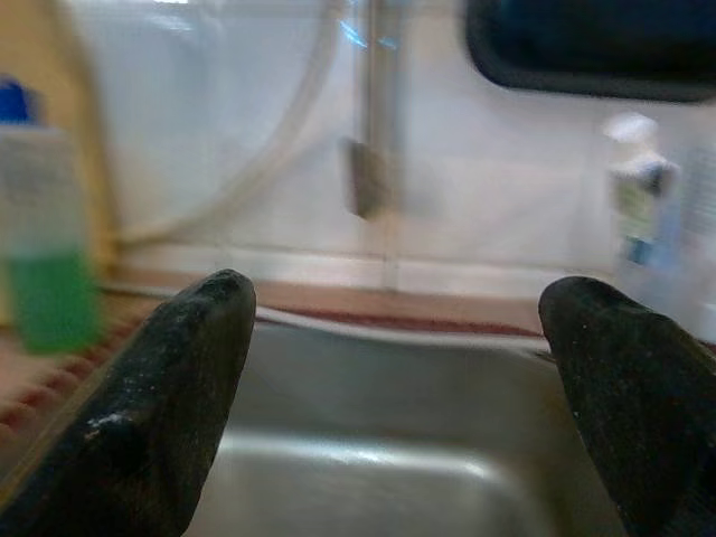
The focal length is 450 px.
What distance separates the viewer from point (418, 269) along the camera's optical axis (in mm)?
482

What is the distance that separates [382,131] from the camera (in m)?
0.424

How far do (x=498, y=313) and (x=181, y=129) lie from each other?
375 millimetres

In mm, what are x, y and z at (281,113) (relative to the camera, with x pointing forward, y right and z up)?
(446, -79, 148)

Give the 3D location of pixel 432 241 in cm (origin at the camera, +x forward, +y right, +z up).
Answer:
(47.2, 7.6, 2.2)

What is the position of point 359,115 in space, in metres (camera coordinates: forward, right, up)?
(0.438, -0.001, 0.143)

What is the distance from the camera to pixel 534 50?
37.7cm

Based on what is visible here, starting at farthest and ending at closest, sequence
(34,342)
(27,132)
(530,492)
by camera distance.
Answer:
1. (530,492)
2. (34,342)
3. (27,132)

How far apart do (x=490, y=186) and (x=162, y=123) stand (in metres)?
0.344

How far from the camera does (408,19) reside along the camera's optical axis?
40.8cm

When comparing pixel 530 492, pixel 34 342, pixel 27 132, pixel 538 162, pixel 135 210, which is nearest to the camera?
pixel 27 132

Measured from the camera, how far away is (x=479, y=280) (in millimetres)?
478

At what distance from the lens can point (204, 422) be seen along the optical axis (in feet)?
0.240

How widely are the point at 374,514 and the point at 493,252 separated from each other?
278 mm

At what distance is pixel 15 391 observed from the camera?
0.301 meters

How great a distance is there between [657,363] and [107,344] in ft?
1.307

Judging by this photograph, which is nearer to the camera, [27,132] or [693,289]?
[27,132]

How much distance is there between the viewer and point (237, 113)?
1.481 ft

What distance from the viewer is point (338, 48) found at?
42.3cm

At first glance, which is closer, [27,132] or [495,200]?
[27,132]

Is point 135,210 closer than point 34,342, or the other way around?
point 34,342

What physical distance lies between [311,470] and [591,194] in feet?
1.272

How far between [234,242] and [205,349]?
0.438 meters
